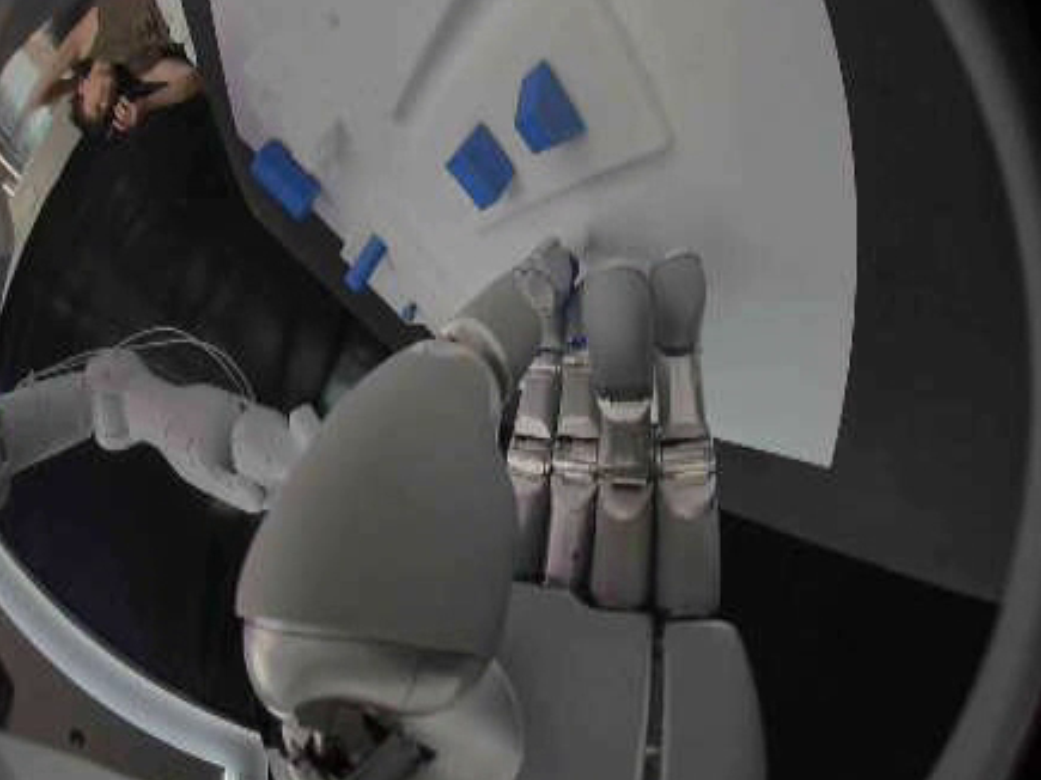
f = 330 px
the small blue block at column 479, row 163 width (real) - 1.9 centimetres
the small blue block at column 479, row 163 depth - 10.6 centimetres
